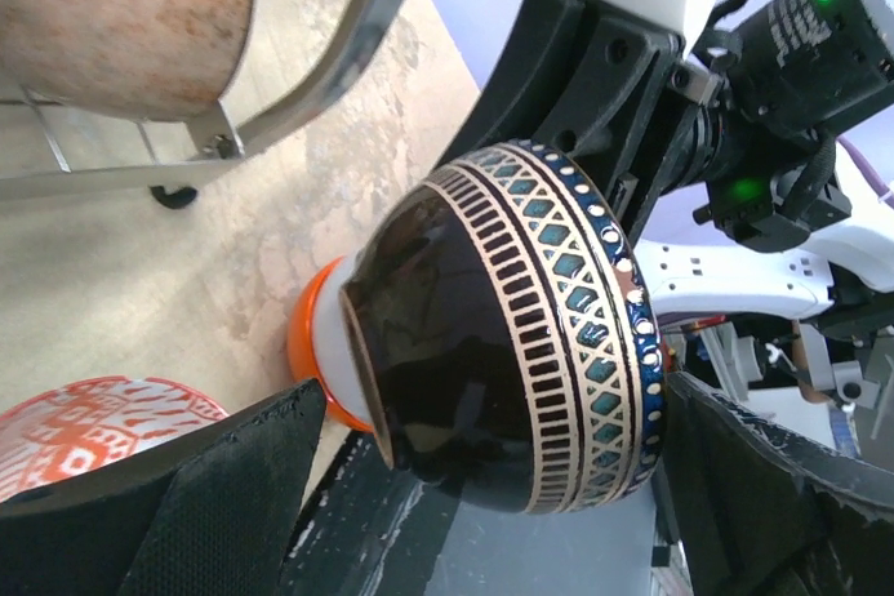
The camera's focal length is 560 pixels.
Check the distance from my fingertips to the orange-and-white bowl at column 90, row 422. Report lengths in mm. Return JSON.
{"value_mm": 198}
